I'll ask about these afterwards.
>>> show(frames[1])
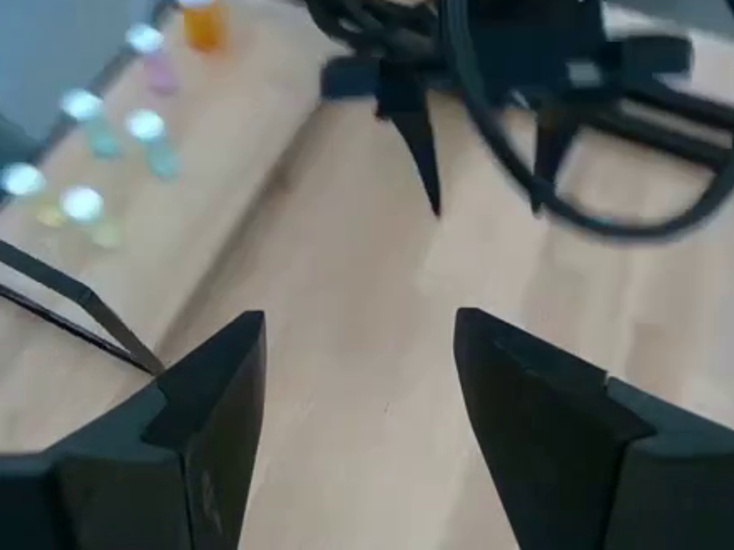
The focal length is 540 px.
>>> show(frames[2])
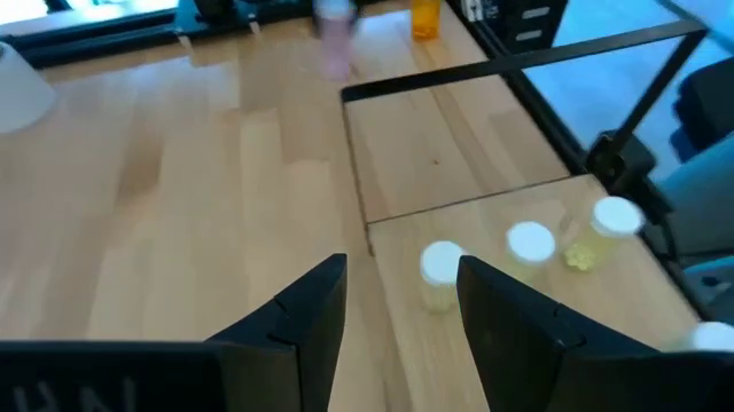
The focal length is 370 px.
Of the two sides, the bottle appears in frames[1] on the left.
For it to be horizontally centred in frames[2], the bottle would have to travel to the left.
